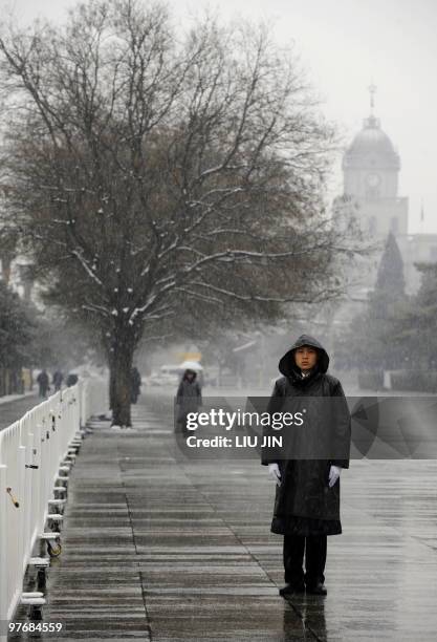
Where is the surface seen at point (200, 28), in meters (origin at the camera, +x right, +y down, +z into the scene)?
(-0.43, -7.06, 38.00)

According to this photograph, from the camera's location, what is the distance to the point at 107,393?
220 feet

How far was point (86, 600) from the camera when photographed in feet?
34.6

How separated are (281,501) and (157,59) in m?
28.1

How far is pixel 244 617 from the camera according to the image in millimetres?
9922

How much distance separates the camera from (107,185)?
125 feet

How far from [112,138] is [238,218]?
12.0 feet

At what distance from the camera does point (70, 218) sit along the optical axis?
3741 cm

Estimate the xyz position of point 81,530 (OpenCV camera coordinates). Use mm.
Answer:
(-1300, 1980, 14875)

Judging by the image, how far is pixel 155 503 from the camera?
1800 cm

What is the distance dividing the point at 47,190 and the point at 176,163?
3.32 meters

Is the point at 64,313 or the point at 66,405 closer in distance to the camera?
the point at 66,405

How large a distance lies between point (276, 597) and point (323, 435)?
1.15m

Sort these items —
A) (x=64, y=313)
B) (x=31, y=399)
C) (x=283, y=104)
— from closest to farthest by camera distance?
(x=283, y=104) < (x=64, y=313) < (x=31, y=399)

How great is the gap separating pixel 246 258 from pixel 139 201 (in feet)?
9.79

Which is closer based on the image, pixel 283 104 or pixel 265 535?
pixel 265 535

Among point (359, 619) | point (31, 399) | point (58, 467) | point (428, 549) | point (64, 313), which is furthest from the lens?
point (31, 399)

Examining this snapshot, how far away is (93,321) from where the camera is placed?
156 ft

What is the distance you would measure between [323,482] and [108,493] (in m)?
8.75

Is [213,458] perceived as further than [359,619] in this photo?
Yes

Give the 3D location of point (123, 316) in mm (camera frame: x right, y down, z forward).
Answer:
(-2364, -117, 38938)

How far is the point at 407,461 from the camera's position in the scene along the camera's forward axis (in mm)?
26859

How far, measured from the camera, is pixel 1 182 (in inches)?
1567
